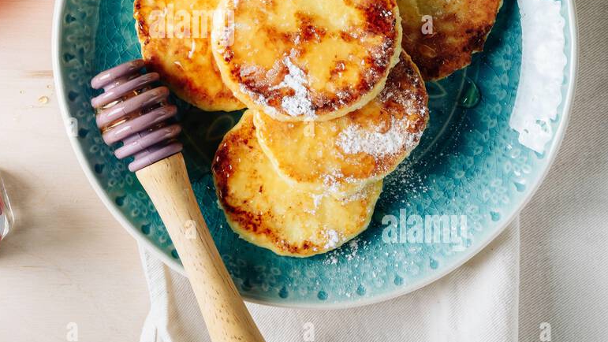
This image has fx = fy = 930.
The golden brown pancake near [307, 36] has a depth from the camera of 35.3 centimeters.
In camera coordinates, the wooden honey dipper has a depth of 35.4 centimeters.
